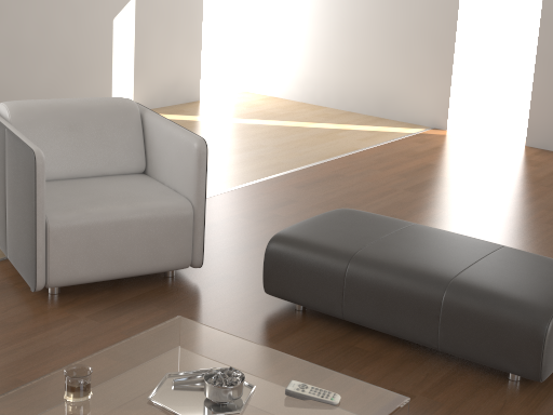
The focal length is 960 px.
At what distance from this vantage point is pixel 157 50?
26.1ft

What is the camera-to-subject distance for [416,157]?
6954 millimetres

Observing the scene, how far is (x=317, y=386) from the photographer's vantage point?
2.88 metres

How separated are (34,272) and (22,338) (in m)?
0.36

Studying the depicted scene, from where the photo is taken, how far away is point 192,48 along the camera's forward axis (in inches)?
327

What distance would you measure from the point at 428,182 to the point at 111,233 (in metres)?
2.75

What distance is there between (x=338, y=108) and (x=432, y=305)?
5030 millimetres

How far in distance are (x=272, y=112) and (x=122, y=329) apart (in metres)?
4.51

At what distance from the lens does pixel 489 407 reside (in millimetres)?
3410

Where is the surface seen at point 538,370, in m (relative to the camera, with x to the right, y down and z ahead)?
(0.95, 0.59, 3.45)

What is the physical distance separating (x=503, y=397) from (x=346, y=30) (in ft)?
17.4

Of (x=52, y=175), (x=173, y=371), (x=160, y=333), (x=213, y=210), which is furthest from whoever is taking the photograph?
(x=213, y=210)

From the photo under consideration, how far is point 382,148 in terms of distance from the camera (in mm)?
7161

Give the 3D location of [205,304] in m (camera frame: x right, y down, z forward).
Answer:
(-0.30, 0.41, 4.20)

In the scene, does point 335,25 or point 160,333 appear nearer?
point 160,333

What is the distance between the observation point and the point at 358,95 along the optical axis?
837cm

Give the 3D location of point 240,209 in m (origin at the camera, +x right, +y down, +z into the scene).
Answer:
(-0.20, 0.01, 5.52)

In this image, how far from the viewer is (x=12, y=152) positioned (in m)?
4.20

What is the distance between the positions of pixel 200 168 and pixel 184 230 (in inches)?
11.4

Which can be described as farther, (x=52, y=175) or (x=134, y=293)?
(x=52, y=175)

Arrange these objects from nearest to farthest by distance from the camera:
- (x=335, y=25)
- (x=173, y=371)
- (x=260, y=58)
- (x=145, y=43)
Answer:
(x=173, y=371), (x=145, y=43), (x=335, y=25), (x=260, y=58)

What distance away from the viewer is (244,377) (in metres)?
2.78
